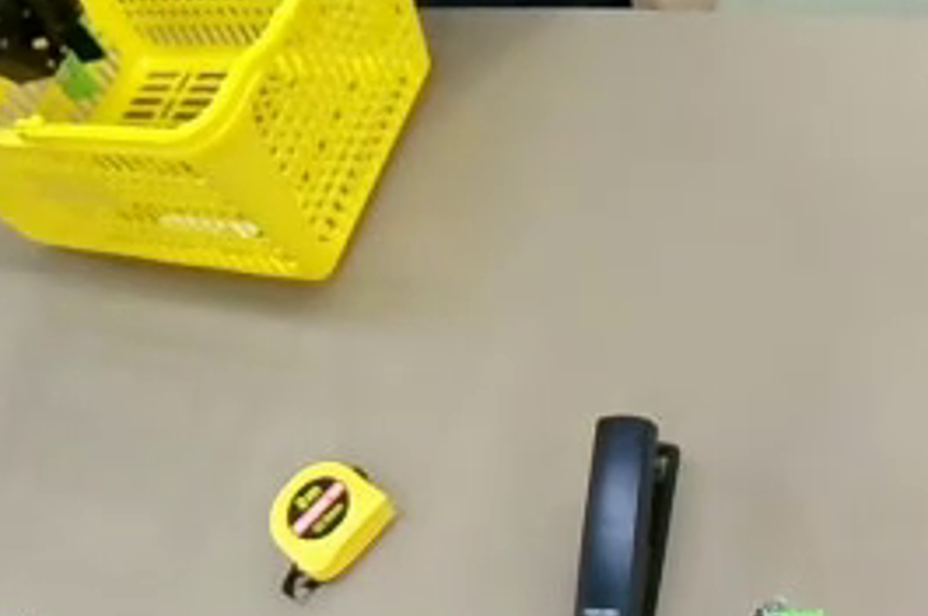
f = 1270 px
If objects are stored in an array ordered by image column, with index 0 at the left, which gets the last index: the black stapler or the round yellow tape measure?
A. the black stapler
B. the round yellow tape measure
A

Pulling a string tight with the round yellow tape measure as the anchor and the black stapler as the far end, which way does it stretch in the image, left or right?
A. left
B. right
B

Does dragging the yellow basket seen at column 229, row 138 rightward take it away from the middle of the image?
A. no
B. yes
A

